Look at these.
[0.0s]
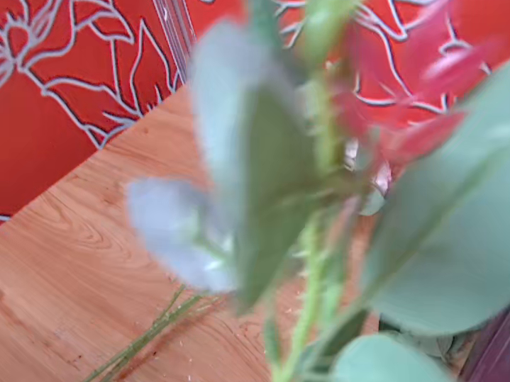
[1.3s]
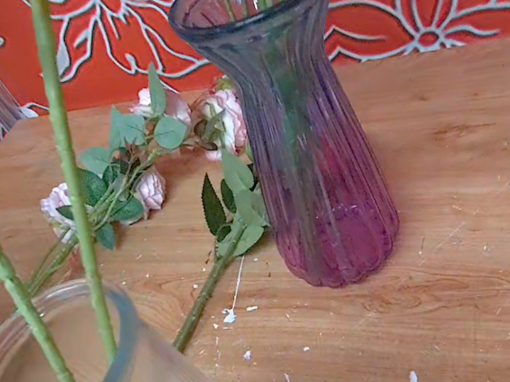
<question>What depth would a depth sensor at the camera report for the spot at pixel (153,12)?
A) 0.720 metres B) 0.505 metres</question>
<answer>A</answer>
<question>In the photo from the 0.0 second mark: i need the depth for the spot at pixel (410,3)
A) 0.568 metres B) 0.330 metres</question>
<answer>A</answer>
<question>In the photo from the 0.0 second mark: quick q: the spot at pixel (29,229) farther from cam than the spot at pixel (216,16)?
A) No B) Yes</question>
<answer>A</answer>
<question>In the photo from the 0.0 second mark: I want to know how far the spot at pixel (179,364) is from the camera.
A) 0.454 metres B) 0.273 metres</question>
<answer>A</answer>
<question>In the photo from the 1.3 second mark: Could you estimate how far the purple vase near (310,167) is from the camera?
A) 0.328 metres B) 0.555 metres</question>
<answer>A</answer>
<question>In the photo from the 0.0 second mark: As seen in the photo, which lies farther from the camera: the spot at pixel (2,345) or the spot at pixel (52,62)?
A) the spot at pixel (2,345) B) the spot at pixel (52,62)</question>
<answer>B</answer>
